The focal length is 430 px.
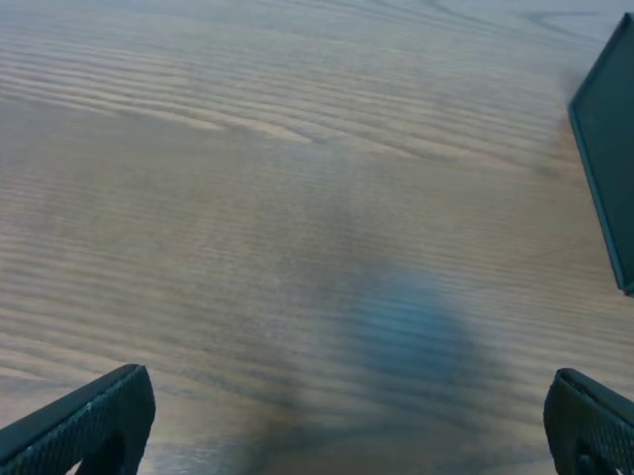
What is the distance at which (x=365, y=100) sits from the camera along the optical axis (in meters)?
0.335

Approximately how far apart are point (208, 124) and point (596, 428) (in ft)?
0.951

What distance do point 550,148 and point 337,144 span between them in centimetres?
16.3

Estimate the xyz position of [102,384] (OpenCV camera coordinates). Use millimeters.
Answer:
(-41, 28, 84)

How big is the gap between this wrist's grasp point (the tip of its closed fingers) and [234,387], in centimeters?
11.9

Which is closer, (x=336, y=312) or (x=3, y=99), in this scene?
(x=336, y=312)

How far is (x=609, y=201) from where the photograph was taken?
267 mm

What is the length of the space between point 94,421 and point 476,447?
168 millimetres

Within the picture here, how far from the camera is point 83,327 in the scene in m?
0.214

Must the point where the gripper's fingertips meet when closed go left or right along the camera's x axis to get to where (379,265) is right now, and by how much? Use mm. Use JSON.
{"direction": "right", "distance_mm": 30}

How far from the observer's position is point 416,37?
399 mm

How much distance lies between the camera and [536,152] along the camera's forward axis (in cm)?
31.1

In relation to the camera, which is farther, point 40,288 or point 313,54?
point 313,54

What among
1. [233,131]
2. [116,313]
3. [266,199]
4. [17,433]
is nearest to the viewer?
[17,433]

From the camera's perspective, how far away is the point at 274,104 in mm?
326

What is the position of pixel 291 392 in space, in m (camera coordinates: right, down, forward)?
(-0.012, 0.072, 0.200)

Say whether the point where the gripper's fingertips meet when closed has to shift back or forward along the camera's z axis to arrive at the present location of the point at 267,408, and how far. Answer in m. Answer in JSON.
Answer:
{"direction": "forward", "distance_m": 0.100}

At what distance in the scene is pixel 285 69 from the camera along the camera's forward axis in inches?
13.94

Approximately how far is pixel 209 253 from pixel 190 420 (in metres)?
0.088

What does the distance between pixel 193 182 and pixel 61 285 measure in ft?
0.303

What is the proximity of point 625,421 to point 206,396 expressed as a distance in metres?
0.170

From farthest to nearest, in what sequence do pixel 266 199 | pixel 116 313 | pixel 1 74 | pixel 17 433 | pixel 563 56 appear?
pixel 563 56, pixel 1 74, pixel 266 199, pixel 116 313, pixel 17 433

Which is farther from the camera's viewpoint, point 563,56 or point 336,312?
point 563,56

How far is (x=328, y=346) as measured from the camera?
0.214 metres

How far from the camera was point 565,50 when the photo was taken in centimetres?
40.5

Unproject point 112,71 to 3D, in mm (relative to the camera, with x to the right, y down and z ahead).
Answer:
(-156, -127, 338)

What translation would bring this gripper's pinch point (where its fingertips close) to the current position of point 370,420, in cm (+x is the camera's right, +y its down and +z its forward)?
(1.9, 5.0, 9.9)
